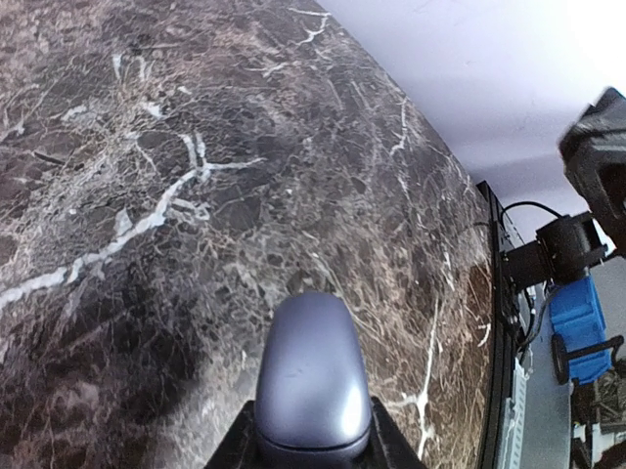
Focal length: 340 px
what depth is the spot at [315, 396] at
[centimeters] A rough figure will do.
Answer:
7 centimetres
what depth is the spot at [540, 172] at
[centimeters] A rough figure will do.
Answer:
52 centimetres
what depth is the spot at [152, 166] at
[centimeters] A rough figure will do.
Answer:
16 centimetres
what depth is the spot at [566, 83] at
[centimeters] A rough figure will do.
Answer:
40 centimetres
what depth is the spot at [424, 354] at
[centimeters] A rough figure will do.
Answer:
24 centimetres
